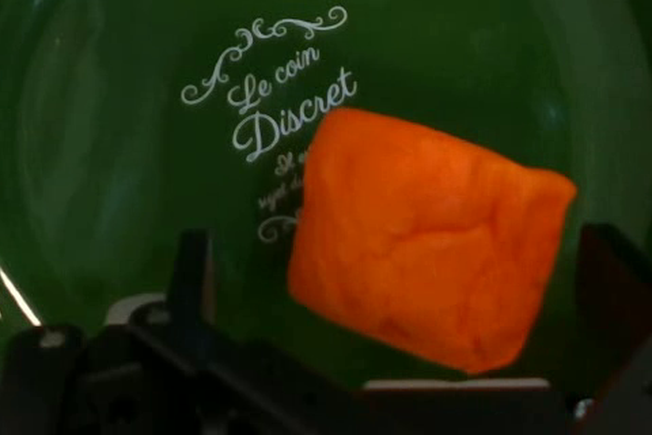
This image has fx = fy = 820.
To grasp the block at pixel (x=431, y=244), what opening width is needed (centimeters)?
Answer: about 5.6 centimeters
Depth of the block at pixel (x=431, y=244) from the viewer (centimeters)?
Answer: about 17.3 centimeters
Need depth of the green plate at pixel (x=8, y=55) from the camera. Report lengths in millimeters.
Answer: about 231 millimeters
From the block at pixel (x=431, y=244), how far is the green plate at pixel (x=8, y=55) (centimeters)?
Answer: about 12.8 centimeters
